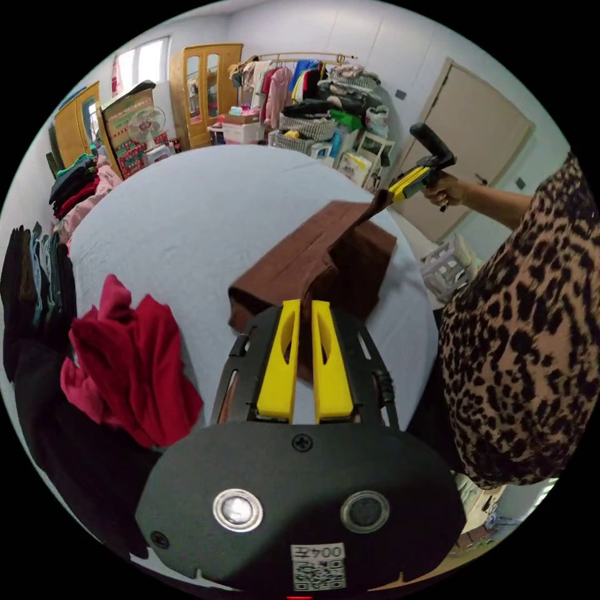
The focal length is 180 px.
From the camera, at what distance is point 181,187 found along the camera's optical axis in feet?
1.792

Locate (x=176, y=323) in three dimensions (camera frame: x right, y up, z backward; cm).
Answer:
(-29.0, -3.9, -34.4)

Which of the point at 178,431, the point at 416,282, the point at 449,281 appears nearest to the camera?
the point at 178,431

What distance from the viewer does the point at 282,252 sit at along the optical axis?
449 mm

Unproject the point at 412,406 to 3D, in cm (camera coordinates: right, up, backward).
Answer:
(29.4, -26.7, -37.0)

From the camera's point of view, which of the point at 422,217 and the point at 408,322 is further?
the point at 422,217

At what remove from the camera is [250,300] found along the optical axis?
378 millimetres

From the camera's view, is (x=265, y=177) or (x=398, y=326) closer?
(x=398, y=326)

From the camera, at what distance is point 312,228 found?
0.509m

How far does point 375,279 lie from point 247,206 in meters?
0.489

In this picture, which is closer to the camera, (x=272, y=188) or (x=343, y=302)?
(x=343, y=302)

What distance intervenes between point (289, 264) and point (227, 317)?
195mm

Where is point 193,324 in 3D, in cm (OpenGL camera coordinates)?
(-25.7, -4.2, -36.7)

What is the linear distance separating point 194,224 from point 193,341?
38.5 cm

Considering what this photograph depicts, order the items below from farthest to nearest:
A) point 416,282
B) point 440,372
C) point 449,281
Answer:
point 449,281
point 416,282
point 440,372

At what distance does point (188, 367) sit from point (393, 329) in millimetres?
521

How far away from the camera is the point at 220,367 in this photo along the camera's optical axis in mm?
344

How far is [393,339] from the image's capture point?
1.420ft

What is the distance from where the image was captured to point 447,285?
6.661ft

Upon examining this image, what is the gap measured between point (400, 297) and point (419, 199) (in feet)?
9.511

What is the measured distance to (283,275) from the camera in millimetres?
406

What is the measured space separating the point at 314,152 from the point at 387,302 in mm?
2085

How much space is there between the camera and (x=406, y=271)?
54.1 cm
